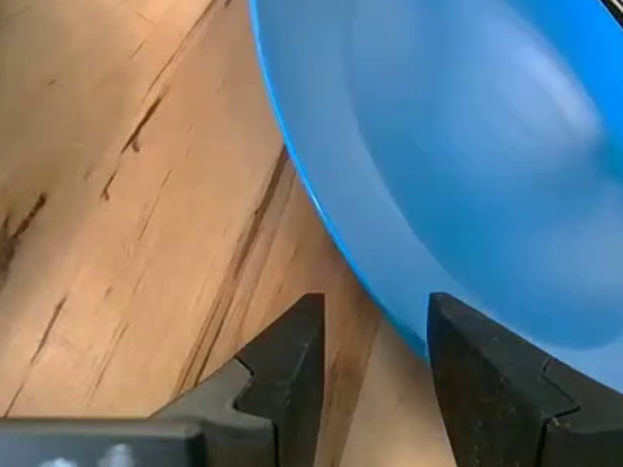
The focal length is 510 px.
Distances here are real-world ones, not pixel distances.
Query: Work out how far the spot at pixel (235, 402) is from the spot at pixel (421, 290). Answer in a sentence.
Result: The segment joining the spot at pixel (235, 402) and the spot at pixel (421, 290) has a length of 3.0 in.
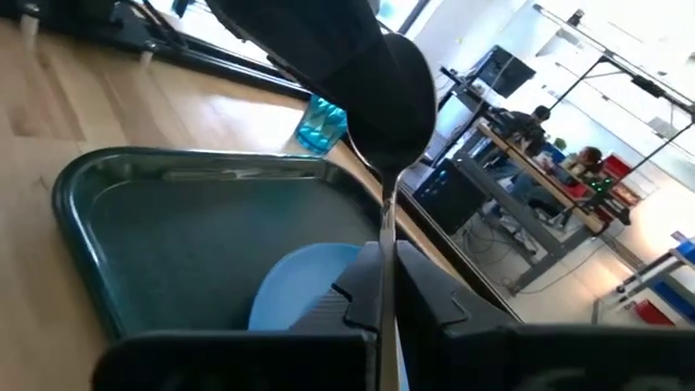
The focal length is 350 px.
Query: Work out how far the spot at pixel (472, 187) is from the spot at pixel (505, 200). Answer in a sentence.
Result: The segment joining the spot at pixel (472, 187) and the spot at pixel (505, 200) has a length of 11.7 in.
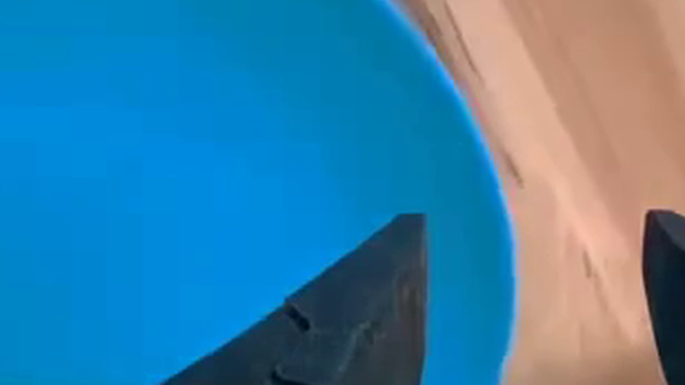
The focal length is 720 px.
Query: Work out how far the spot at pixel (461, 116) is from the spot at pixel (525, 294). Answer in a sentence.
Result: The segment joining the spot at pixel (461, 116) and the spot at pixel (525, 294) has a length of 2.5 in.
